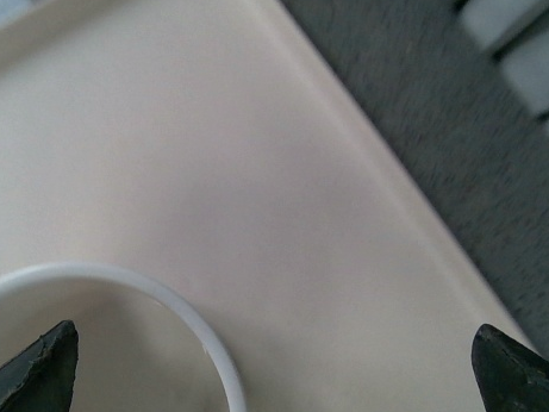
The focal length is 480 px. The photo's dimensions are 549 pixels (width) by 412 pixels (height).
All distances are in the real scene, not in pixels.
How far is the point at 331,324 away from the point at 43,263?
146 millimetres

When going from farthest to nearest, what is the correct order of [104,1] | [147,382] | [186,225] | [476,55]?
[476,55] > [104,1] > [186,225] > [147,382]

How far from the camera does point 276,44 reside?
0.269 meters

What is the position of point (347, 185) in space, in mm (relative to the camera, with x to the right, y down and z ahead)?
(38, -11, 258)

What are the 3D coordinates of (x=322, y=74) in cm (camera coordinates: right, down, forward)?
(2.6, -7.3, 26.9)

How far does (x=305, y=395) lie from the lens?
22.8cm

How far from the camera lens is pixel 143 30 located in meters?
0.262

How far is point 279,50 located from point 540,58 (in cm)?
12.7

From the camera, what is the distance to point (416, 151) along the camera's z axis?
0.269m

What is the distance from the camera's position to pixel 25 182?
23.2 centimetres

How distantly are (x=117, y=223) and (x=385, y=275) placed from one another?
0.140 m

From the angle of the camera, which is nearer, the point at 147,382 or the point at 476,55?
the point at 147,382

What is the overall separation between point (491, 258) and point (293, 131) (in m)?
0.126

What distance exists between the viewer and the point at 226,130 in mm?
256

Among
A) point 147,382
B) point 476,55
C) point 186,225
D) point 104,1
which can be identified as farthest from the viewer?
point 476,55

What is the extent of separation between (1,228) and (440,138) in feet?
0.777

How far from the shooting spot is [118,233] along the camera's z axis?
0.764 feet

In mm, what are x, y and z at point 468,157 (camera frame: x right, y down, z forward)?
(107, -26, 273)

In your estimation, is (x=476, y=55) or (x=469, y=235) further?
(x=476, y=55)

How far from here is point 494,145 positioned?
0.909 feet

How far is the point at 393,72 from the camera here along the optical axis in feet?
0.916

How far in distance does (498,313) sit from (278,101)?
16.1 cm
